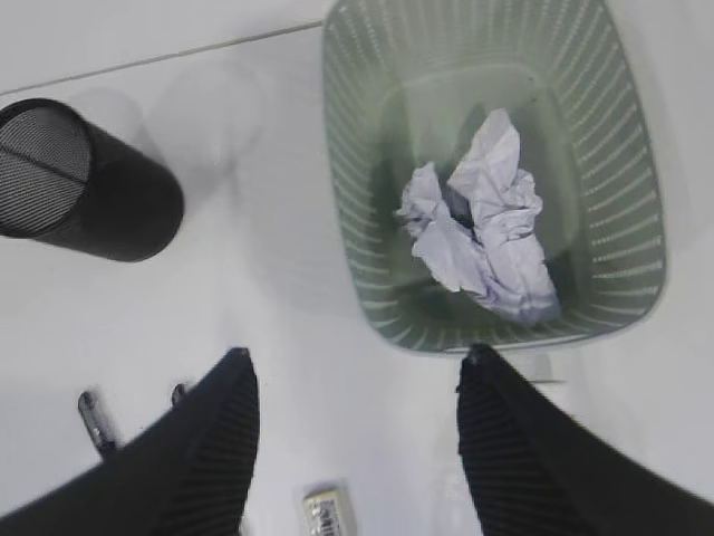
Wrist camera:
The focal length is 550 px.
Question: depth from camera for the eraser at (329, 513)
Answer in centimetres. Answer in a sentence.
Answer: The eraser at (329, 513) is at a depth of 33.5 centimetres.

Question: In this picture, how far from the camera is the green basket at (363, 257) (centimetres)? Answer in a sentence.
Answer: From the viewpoint of this photo, the green basket at (363, 257) is 30.5 centimetres away.

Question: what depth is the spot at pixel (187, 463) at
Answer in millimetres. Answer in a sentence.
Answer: In camera coordinates, the spot at pixel (187, 463) has a depth of 76 millimetres.

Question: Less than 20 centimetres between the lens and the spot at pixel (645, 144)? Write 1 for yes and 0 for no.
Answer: 0

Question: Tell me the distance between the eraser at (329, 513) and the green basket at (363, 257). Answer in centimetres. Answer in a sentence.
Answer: In the real scene, the eraser at (329, 513) and the green basket at (363, 257) are separated by 16.0 centimetres, point to point.

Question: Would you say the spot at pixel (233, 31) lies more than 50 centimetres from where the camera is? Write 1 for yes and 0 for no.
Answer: 0

